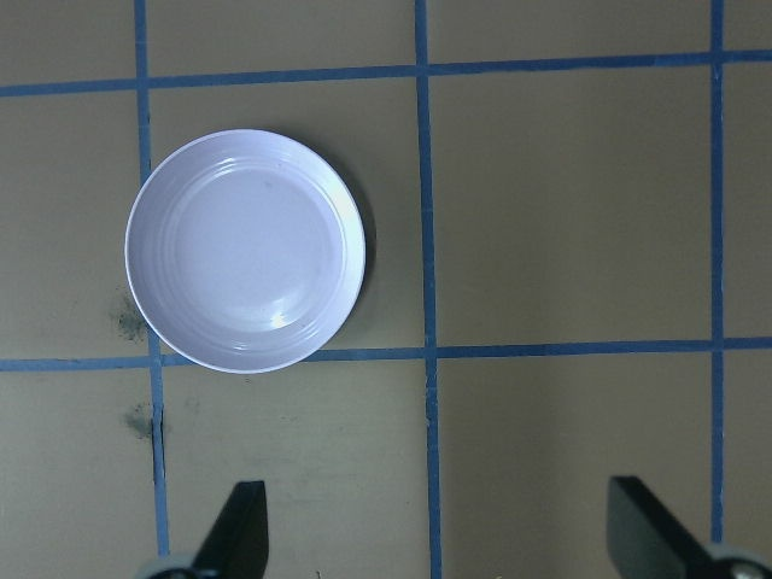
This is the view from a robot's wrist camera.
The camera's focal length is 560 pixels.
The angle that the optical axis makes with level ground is 86 deg.
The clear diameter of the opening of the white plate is 18.1 cm.
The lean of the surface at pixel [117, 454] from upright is 90 deg.
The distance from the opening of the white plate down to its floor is 2.3 cm.
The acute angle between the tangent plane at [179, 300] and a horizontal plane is 25 deg.
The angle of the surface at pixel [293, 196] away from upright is 87 deg.
